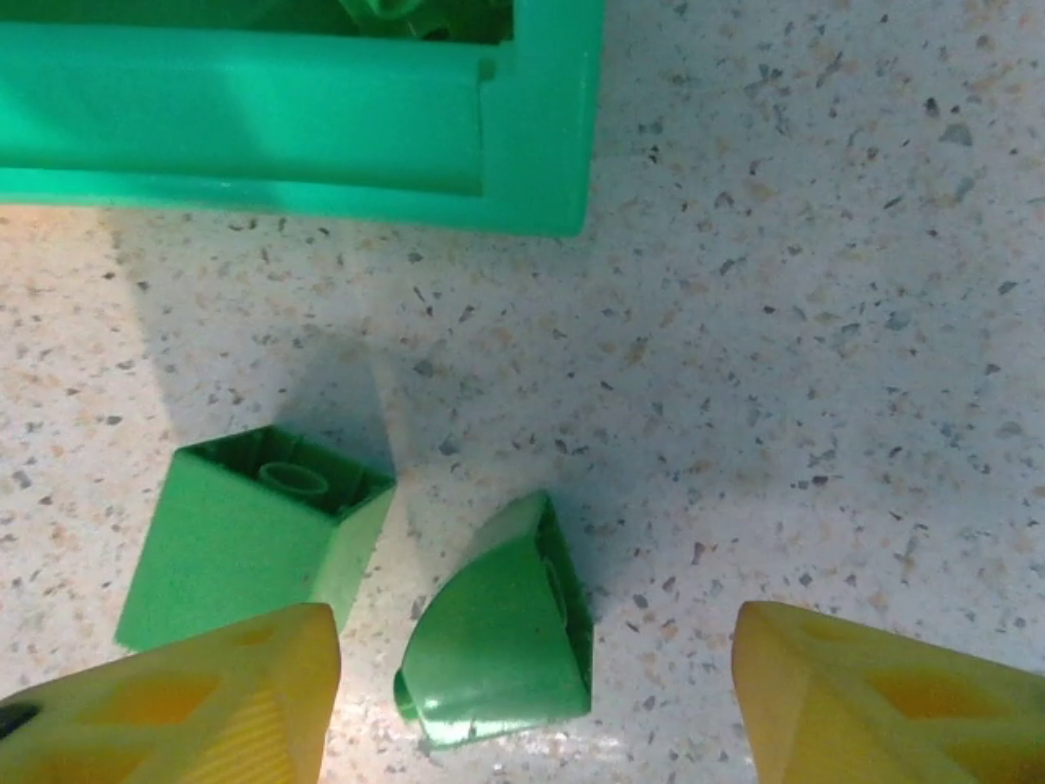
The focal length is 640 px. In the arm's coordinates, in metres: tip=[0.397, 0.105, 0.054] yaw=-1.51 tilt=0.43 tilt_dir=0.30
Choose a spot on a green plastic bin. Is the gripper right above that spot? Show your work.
Green plastic bin: pixel (294, 115)
Where the gripper would land: (540, 610)
Gap right in the image ≈ -0.033 m
Gap up in the image ≈ 0.076 m
Image right, in the arm's axes = (cos(yaw), sin(yaw)) = (cos(-1.51), sin(-1.51)) = (0.061, -0.998)
Image up, in the arm's axes = (-sin(yaw), cos(yaw)) = (0.998, 0.061)
Move = gap right × image right + gap up × image up = -0.033 × (0.061, -0.998) + 0.076 × (0.998, 0.061) = (0.074, 0.038) m
Target = tip + move = (0.397, 0.105) + (0.074, 0.038) = (0.471, 0.143) m
Distance to move = √(0.074² + 0.038²) = 0.083 m
Lined up (within 0.02 m)? 0.083 ≥ 0.02, so no
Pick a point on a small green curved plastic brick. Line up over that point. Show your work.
Small green curved plastic brick: pixel (500, 639)
Where the gripper would land: (540, 610)
Gap right in the image ≈ -0.006 m
Gap up in the image ≈ -0.005 m
Image right, in the arm's axes = (cos(yaw), sin(yaw)) = (cos(-1.51), sin(-1.51)) = (0.061, -0.998)
Image up, in the arm's axes = (-sin(yaw), cos(yaw)) = (0.998, 0.061)
Move = gap right × image right + gap up × image up = -0.006 × (0.061, -0.998) + (-0.005) × (0.998, 0.061) = (-0.005, 0.006) m
Target = tip + move = (0.397, 0.105) + (-0.005, 0.006) = (0.392, 0.111) m
Distance to move = √((-0.005)² + 0.006²) = 0.008 m
Lined up to begin with (within 0.02 m)? 0.008 < 0.02, so yes
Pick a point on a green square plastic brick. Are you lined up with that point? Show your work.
Green square plastic brick: pixel (245, 547)
Where the gripper would land: (540, 610)
Gap right in the image ≈ -0.050 m
Gap up in the image ≈ 0.009 m
Image right, in the arm's axes = (cos(yaw), sin(yaw)) = (cos(-1.51), sin(-1.51)) = (0.061, -0.998)
Image up, in the arm's axes = (-sin(yaw), cos(yaw)) = (0.998, 0.061)
Move = gap right × image right + gap up × image up = -0.050 × (0.061, -0.998) + 0.009 × (0.998, 0.061) = (0.006, 0.050) m
Target = tip + move = (0.397, 0.105) + (0.006, 0.050) = (0.403, 0.155) m
Distance to move = √(0.006² + 0.050²) = 0.050 m
Lined up (within 0.02 m)? 0.050 ≥ 0.02, so no
